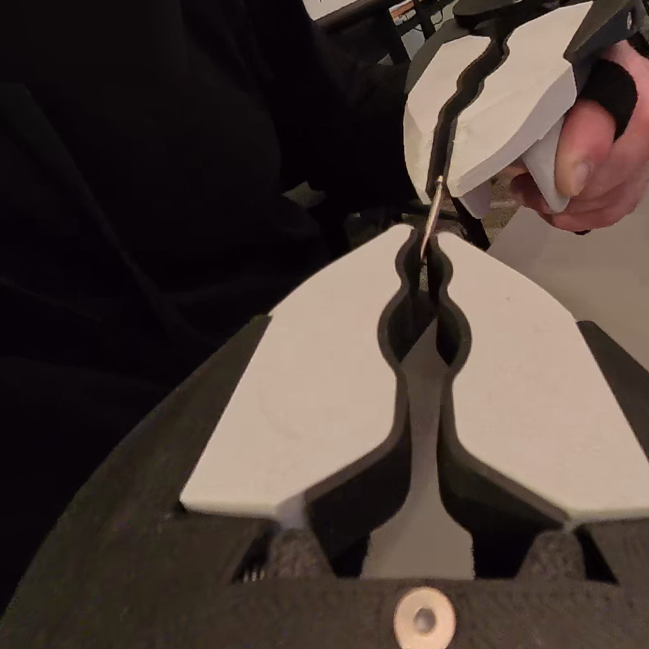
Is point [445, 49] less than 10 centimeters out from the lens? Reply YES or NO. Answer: NO
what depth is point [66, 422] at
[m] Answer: approx. 0.258 meters
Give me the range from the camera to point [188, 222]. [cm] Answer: approx. 29.3 centimeters
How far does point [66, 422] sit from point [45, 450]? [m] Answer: approx. 0.013 meters
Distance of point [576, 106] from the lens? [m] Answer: approx. 0.162 meters
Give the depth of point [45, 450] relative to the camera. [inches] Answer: approx. 10.1 inches
